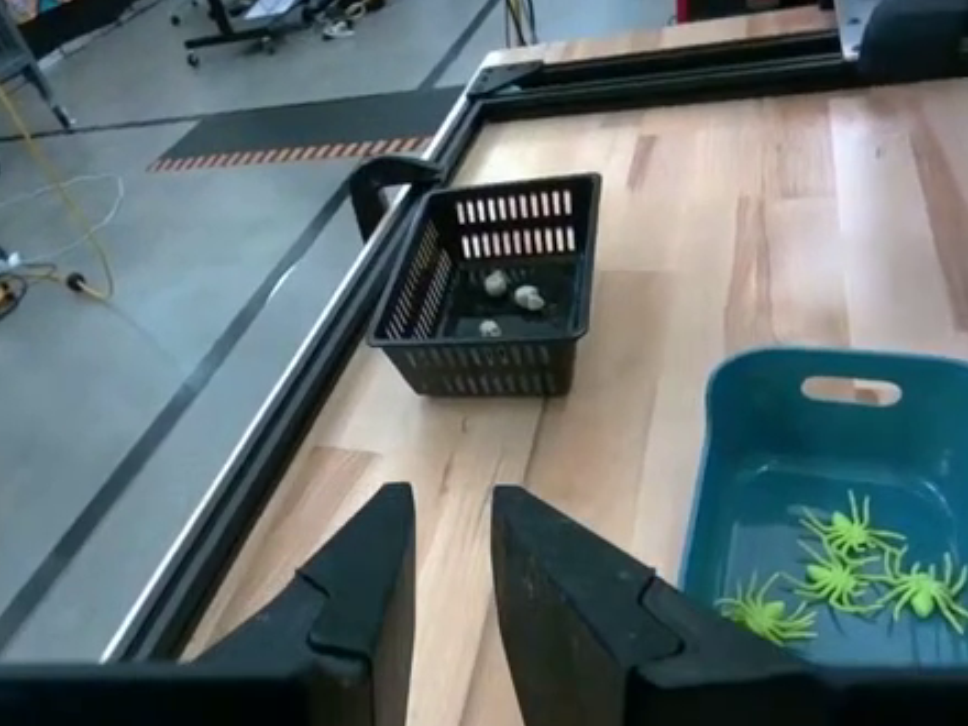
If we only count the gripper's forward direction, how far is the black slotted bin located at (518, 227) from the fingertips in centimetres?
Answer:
Something like 37.2 cm.
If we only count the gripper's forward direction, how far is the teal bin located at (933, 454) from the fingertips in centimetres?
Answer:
Something like 15.4 cm.
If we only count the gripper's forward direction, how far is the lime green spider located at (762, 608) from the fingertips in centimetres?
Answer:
Something like 12.2 cm.
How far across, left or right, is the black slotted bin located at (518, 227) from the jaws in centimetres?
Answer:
Estimate: 7.2 cm right.
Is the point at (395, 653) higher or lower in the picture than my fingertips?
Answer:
The point at (395, 653) is lower in the picture.
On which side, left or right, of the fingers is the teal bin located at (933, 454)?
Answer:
Right!
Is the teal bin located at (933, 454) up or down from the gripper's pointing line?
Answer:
You'd move down.
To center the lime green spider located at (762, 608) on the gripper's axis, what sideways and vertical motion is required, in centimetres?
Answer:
You'd move 12.7 cm right and 10.9 cm down.
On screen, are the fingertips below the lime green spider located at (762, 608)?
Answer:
No.
